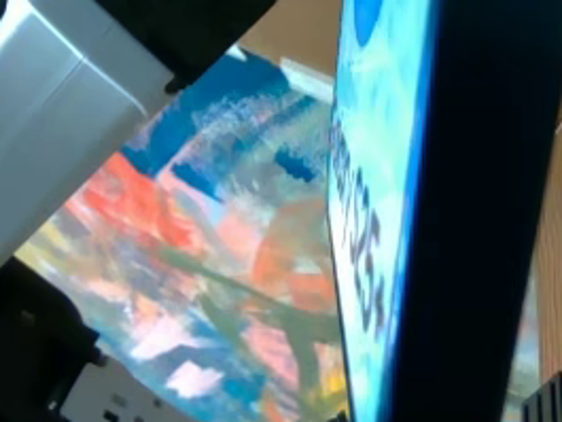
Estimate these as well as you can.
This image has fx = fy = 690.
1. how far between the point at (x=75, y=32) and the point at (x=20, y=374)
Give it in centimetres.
Looks like 20.0 centimetres.
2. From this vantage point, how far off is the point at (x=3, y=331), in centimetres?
Its depth is about 35.7 centimetres.
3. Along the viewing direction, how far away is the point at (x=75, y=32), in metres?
0.219 metres.
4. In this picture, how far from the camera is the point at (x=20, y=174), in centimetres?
About 25.5 centimetres.
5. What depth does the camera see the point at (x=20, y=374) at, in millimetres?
Depth: 353 millimetres.
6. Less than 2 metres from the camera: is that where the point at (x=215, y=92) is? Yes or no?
yes
